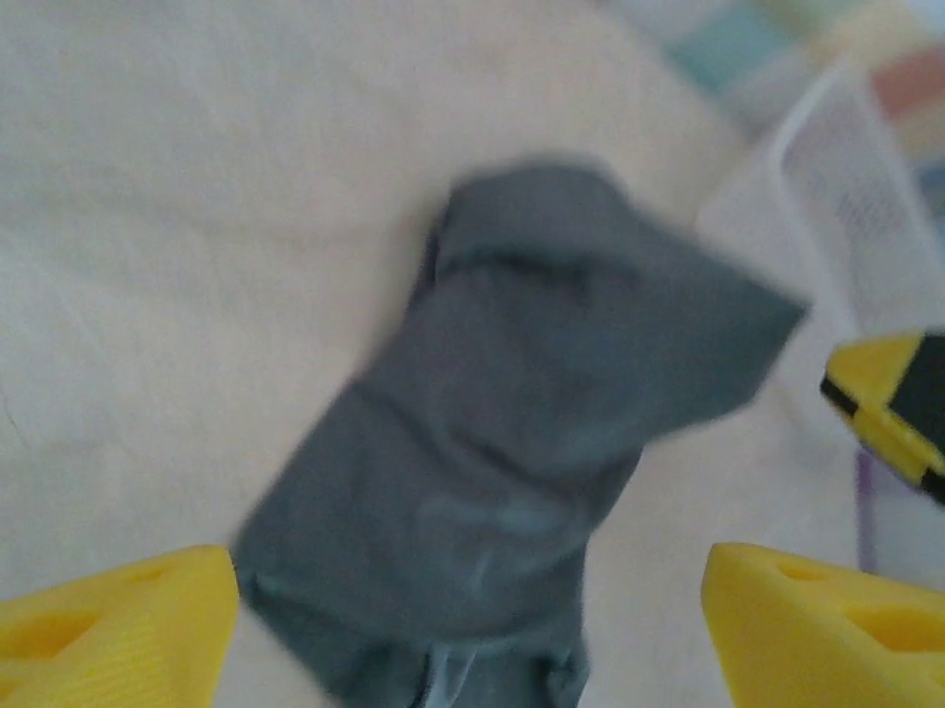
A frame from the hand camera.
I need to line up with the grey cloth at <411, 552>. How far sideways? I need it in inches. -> left by 1.2
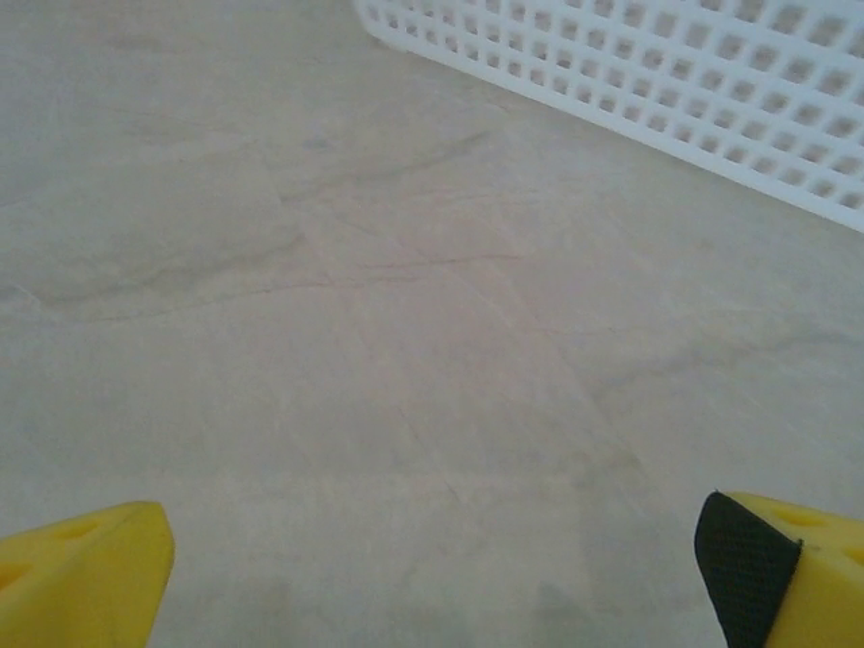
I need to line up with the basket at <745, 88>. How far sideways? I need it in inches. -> right by 4.2
